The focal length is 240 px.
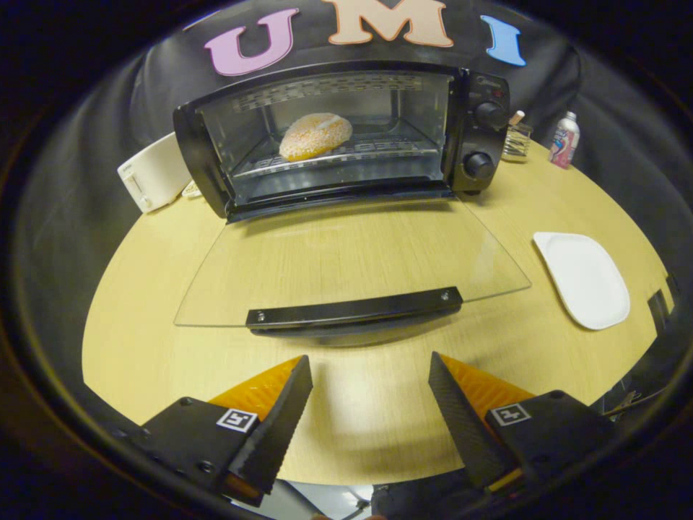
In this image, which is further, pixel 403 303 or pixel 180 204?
pixel 180 204

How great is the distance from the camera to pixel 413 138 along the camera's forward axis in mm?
294

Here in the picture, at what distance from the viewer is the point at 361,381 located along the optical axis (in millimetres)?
146

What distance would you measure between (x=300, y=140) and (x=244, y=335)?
212mm

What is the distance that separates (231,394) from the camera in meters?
0.086

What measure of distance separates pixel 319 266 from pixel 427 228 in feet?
0.389

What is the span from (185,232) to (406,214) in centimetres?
31.8

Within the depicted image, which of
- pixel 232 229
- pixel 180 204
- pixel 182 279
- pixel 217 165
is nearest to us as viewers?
pixel 217 165

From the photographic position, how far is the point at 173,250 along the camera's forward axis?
27.6 cm

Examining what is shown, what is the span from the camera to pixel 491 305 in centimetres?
16.7

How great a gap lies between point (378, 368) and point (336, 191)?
199 mm

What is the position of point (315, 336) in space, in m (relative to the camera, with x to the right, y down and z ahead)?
(-0.021, 0.056, 0.143)

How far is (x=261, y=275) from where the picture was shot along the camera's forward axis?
0.222 metres

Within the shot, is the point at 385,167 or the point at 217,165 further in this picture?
the point at 385,167

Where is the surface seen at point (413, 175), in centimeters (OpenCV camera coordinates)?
(7.7, -11.8, 25.8)

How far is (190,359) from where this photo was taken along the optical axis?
0.168 m

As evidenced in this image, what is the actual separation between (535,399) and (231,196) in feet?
1.038

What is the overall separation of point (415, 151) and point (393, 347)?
220 millimetres

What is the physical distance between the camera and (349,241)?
0.769 ft

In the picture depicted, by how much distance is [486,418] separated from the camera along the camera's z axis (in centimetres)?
5.7

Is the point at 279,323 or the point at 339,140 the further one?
the point at 339,140

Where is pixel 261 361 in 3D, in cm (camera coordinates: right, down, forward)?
(-7.0, 9.1, 16.4)

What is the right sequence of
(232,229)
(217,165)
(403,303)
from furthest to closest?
(232,229)
(217,165)
(403,303)
